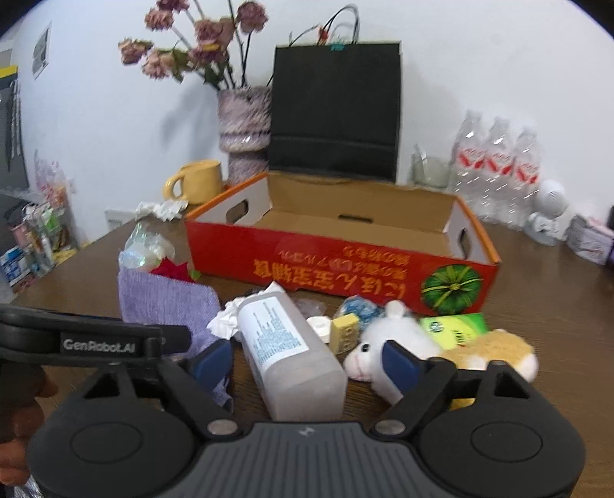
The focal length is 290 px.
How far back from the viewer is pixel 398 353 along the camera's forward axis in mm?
119

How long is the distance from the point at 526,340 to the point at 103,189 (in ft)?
4.825

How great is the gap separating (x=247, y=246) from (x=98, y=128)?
3.807ft

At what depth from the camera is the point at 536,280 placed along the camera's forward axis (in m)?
0.325

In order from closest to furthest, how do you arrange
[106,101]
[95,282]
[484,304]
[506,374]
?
[506,374], [484,304], [95,282], [106,101]

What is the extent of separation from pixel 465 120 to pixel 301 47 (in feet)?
1.166

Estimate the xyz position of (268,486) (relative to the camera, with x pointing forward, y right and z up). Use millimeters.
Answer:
(39, -7, -36)

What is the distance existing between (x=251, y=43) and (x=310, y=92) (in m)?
0.274

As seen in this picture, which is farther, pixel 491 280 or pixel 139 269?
pixel 139 269

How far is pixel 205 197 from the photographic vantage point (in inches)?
21.99

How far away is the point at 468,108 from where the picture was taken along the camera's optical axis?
0.443 m

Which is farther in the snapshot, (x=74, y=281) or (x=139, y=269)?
(x=74, y=281)

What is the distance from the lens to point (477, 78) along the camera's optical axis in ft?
1.305

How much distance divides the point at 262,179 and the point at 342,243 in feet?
0.871

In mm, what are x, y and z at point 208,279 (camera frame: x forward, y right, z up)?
(321, -116, -4)

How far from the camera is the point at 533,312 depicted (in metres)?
0.265

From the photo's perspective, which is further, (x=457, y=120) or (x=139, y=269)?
(x=457, y=120)

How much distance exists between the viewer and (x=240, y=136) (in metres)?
0.543

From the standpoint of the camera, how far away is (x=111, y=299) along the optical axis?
282 millimetres

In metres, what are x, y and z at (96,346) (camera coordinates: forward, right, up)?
(0.097, -0.093, -0.031)

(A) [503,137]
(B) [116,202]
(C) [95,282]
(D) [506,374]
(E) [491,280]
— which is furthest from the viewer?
(B) [116,202]

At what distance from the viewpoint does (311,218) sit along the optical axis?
478 millimetres

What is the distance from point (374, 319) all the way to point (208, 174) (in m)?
0.477
